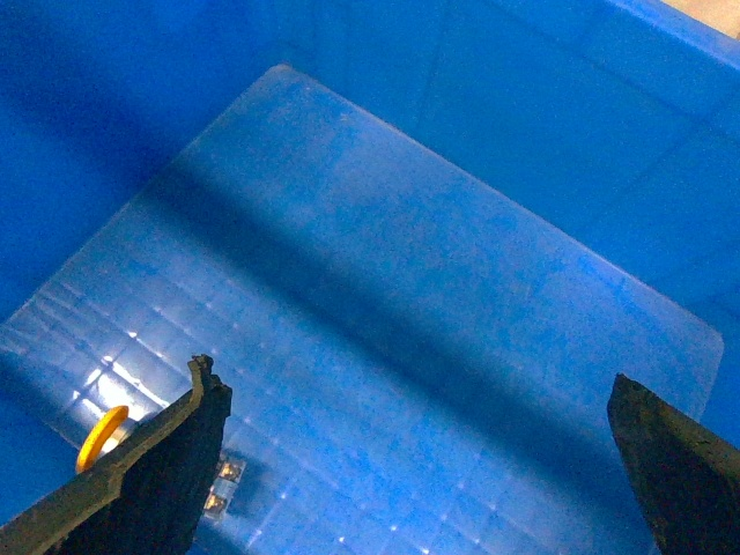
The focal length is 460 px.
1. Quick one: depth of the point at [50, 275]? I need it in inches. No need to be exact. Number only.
11
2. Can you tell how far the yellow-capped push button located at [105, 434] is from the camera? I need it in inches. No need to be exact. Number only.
9
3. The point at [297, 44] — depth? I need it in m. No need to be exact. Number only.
0.33
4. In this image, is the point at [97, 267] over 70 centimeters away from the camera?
no
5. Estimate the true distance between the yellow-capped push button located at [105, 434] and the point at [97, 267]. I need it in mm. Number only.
118
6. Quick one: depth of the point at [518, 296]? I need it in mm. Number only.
316
